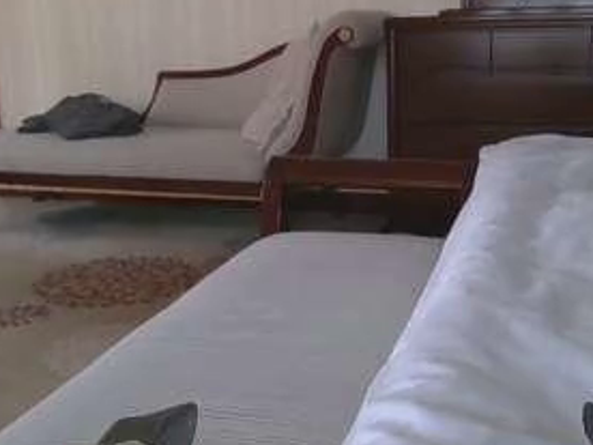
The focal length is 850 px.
lens-to-spot at (304, 347) distance	1.2 metres
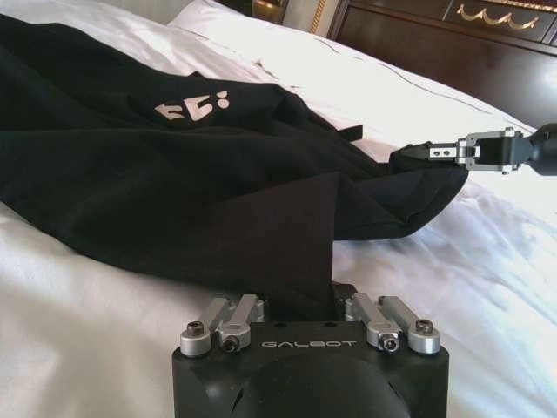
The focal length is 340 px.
lens-to-spot at (104, 14) distance	0.9 metres
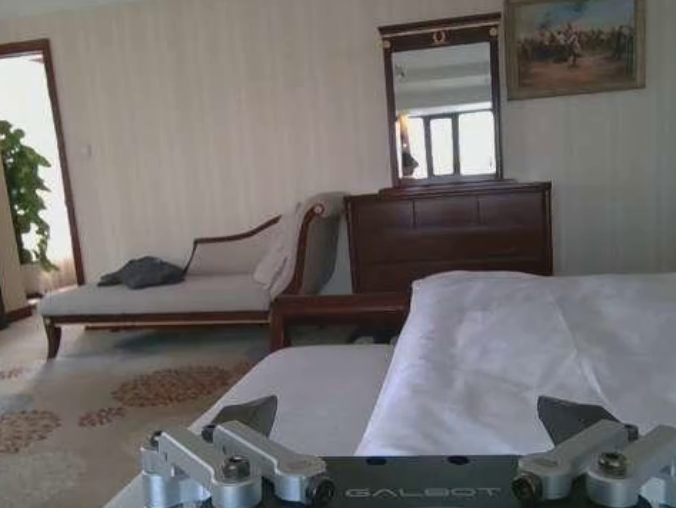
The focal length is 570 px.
lens-to-white duvet at pixel (588, 358) distance	0.9 metres
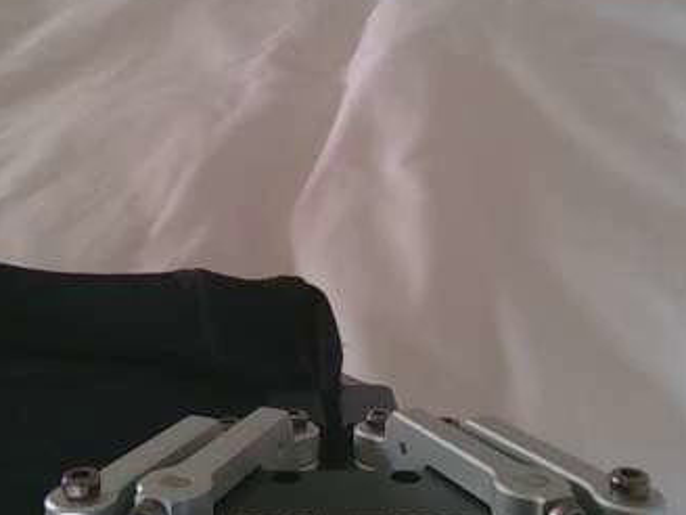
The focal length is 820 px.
lens-to-spot at (124, 7) distance	0.7 metres
